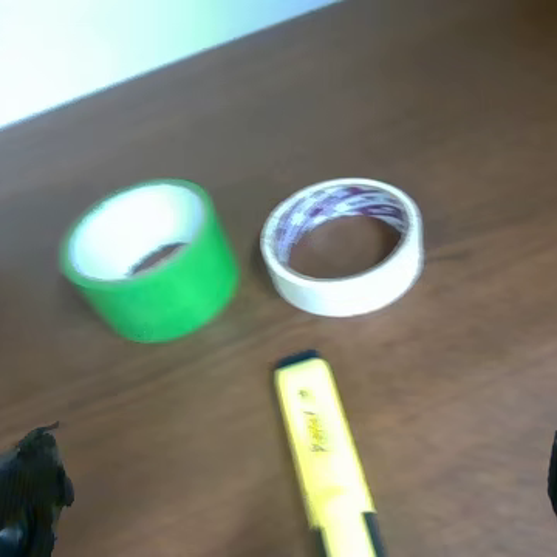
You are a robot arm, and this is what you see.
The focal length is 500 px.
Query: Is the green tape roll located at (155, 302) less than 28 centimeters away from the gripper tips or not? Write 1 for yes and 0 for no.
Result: 1
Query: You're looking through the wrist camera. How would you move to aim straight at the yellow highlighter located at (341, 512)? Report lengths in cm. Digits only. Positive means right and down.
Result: (1.1, 9.3)
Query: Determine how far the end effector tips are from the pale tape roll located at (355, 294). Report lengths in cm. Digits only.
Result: 17.5
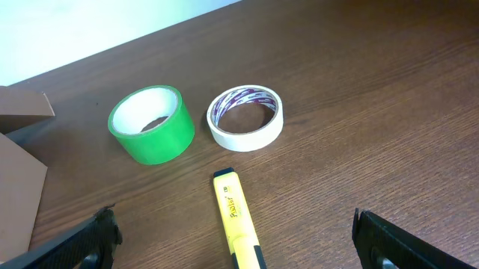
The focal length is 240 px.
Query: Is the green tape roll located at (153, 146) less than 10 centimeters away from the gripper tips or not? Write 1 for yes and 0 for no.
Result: 0
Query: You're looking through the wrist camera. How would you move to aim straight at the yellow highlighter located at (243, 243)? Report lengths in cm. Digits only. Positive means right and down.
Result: (0.5, 9.2)
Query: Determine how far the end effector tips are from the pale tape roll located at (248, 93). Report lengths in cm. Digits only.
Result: 24.0
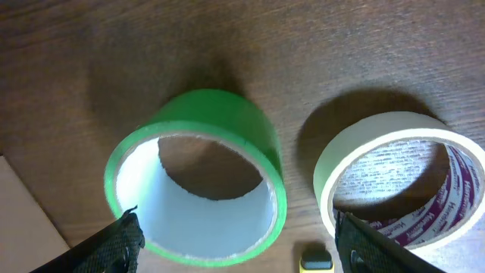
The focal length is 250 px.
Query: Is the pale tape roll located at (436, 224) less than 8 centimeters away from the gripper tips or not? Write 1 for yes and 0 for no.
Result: 0
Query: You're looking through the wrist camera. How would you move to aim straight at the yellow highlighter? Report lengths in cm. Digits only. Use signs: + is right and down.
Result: (5.8, 9.5)
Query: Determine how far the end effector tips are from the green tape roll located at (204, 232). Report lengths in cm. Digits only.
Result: 7.0
